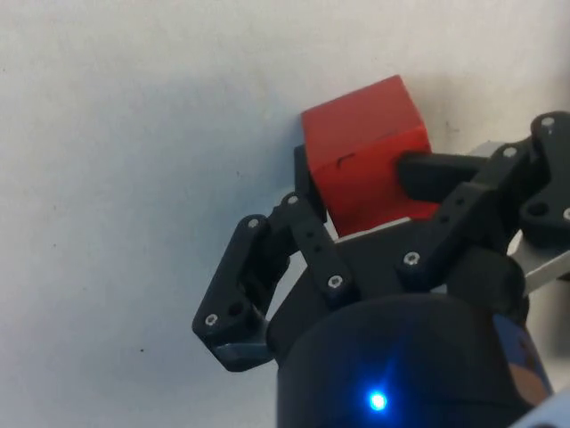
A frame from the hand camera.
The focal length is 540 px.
Could you estimate how far the spot at 34,169 is from the camera?
A: 56.0 cm
B: 113.4 cm
C: 27.7 cm
C

Looking at this photo, is the spot at 188,274 or the spot at 485,127 farther from where the picture was taken?
A: the spot at 188,274
B: the spot at 485,127
A

The spot at 199,135 — depth?
A: 57.6 cm
B: 265.9 cm
C: 123.7 cm
D: 26.8 cm
D

Give me the direct distance from the spot at 188,274 to the spot at 34,169.
A: 10.2 cm
B: 6.2 cm
C: 16.7 cm
A

What's the depth of the spot at 232,21 in this frame?
A: 16.7 cm
B: 23.5 cm
C: 11.9 cm
D: 33.1 cm
B

Estimate how far from the lens the spot at 226,57 is.
A: 108.5 cm
B: 51.5 cm
C: 11.6 cm
D: 24.5 cm
D

Roughly how far is the spot at 226,57 from the spot at 199,135 in the actual scene?
A: 1.9 cm
B: 1.2 cm
C: 4.2 cm
D: 2.8 cm
C

